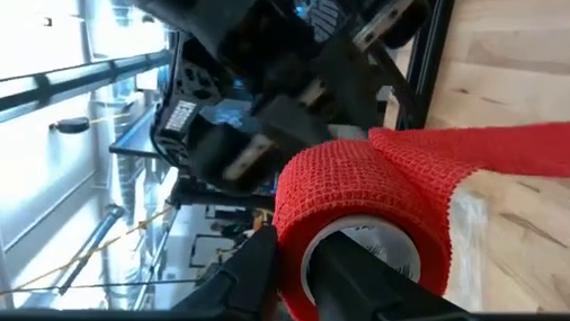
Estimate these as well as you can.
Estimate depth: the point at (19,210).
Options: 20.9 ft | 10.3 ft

10.3 ft

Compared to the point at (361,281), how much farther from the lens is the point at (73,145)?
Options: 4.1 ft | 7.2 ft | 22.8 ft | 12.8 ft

12.8 ft

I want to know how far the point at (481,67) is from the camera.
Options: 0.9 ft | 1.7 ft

1.7 ft

